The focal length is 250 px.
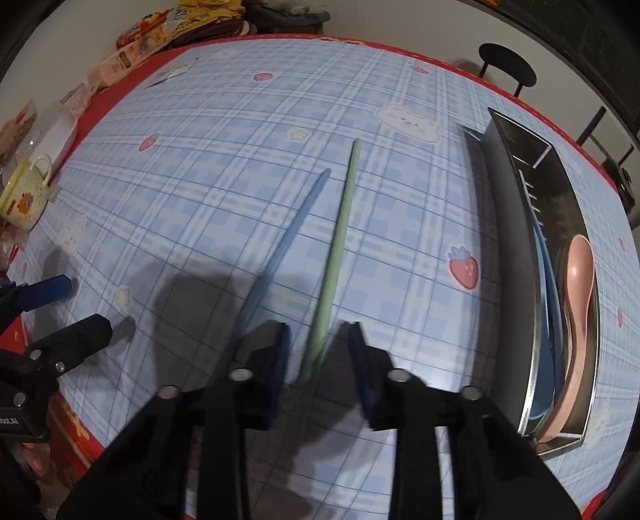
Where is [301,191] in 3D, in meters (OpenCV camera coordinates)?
(-0.012, -0.052, 0.167)

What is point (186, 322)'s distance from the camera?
0.439 ft

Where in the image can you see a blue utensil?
(550, 280)

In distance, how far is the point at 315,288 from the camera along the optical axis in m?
0.141

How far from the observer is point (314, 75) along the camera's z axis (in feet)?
0.773

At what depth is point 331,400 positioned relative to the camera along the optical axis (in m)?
0.119

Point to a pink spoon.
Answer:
(576,288)

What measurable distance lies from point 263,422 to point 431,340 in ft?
0.343

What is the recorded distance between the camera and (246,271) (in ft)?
0.477

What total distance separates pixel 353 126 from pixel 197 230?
0.518 feet

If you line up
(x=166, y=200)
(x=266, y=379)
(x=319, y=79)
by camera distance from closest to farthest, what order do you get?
(x=266, y=379)
(x=166, y=200)
(x=319, y=79)

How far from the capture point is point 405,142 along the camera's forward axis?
0.614 feet

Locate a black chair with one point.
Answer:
(508, 64)

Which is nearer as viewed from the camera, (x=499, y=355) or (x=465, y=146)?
(x=499, y=355)

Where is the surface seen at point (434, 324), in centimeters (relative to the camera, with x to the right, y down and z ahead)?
(6.9, 3.5, 13.2)

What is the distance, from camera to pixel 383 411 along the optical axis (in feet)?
0.207

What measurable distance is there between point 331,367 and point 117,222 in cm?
21.3

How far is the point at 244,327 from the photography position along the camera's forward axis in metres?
0.133

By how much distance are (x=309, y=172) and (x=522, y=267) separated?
162 millimetres

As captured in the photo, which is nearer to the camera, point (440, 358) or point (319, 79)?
point (440, 358)

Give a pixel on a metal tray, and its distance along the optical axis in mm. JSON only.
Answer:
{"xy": [504, 240], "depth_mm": 144}

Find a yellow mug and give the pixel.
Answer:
[24,196]

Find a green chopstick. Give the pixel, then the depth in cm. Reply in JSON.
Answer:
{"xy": [340, 224], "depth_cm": 15.5}
